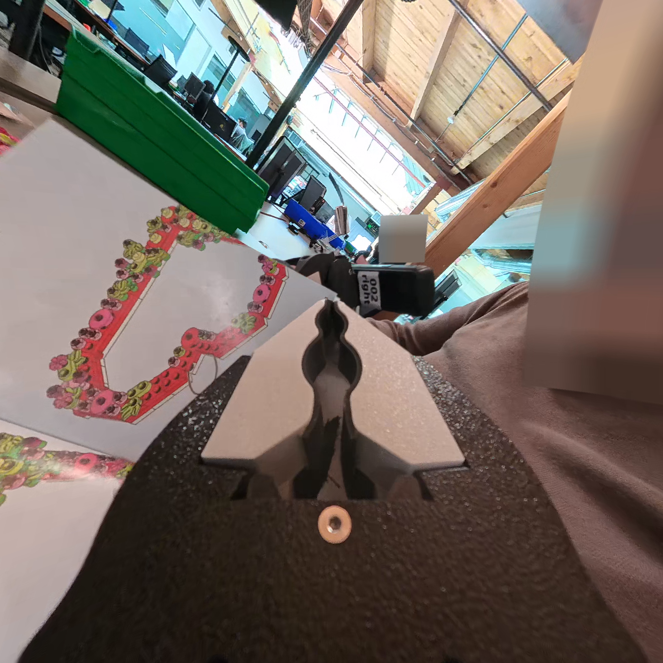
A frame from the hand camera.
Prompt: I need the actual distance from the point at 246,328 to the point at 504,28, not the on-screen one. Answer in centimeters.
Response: Estimated: 448 centimeters.

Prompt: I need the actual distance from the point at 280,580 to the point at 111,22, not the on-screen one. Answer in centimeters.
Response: Estimated: 700 centimeters.

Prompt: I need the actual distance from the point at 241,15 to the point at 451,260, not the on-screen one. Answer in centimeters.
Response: Estimated: 652 centimeters.

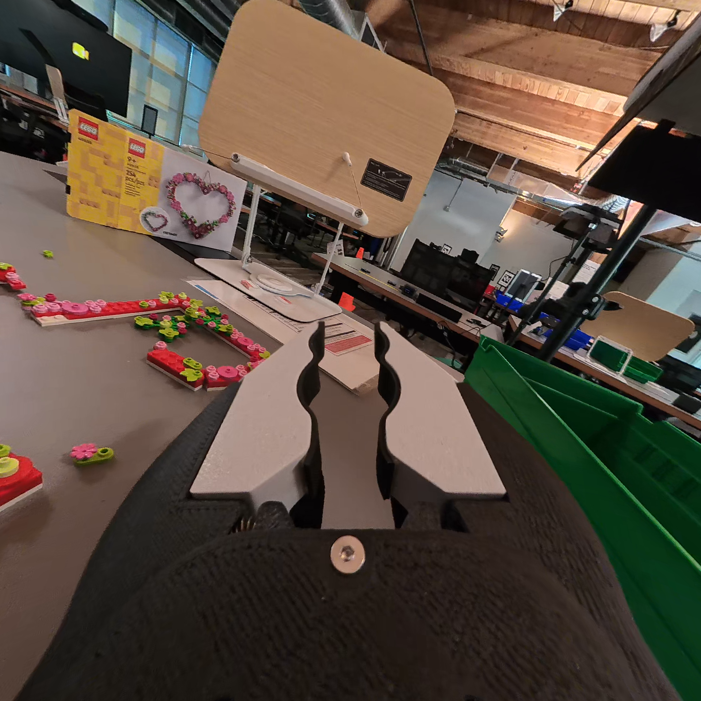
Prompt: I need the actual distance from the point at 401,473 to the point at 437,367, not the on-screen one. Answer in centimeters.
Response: Estimated: 4 centimeters.

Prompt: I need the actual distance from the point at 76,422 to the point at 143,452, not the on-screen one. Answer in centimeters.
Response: Estimated: 4 centimeters.

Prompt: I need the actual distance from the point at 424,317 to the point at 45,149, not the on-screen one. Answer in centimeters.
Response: Estimated: 368 centimeters.

